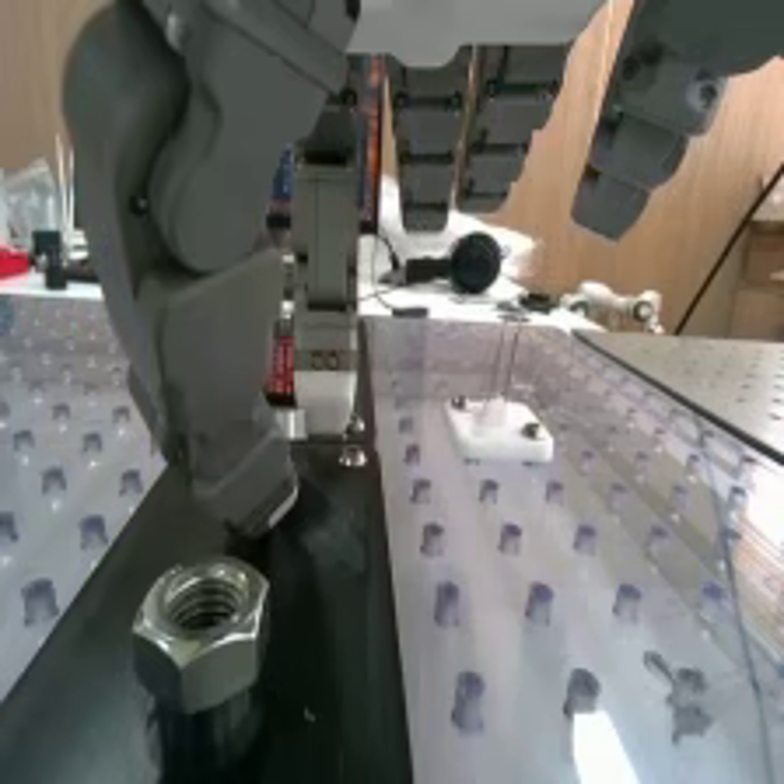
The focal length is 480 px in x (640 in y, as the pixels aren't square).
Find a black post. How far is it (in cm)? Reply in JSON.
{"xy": [211, 743], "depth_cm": 7.5}
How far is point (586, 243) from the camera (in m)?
2.53
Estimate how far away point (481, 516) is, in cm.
15.5
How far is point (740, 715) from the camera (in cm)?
9.8
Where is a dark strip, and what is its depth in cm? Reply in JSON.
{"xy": [323, 614], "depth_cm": 10.2}
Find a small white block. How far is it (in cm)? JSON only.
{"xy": [498, 432], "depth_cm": 19.5}
